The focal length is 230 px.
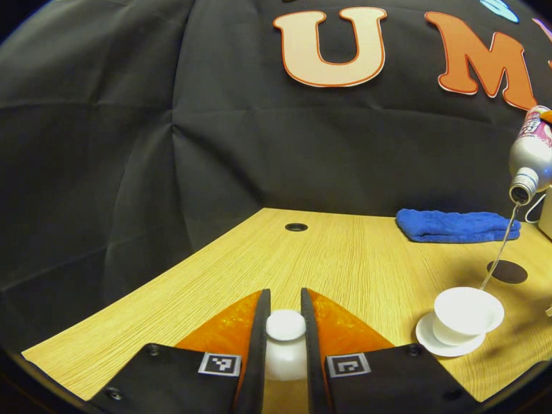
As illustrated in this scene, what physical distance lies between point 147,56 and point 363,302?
0.79 meters

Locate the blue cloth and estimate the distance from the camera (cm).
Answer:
[455, 225], 42.9 cm

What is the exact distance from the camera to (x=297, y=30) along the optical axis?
1.563 ft

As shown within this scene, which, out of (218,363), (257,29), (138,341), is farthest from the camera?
(257,29)

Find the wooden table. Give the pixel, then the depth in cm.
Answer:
[338, 258], 39.5 cm

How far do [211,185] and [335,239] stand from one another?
0.41m

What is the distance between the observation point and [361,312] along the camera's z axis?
0.24m

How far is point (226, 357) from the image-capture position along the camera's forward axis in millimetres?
68

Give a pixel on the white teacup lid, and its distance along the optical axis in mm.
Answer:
(285, 327), 103 mm

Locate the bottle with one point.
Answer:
[533,155]

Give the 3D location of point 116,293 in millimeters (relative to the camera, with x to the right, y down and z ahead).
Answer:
(-413, 256, 445)

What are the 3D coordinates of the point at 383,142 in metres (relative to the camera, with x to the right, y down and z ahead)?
(0.279, -0.189, 0.524)

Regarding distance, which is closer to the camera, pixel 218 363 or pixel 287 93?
pixel 218 363

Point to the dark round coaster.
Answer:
(506, 271)

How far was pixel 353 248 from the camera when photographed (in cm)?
43.9

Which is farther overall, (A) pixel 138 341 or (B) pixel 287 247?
(B) pixel 287 247

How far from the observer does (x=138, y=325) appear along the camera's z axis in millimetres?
187

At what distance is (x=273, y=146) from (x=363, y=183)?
278mm

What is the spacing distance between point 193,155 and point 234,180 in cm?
15.3

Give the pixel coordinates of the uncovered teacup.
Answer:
(466,310)

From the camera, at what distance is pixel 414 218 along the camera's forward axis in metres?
0.50

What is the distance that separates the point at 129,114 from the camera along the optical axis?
0.45m

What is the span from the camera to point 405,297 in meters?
0.26
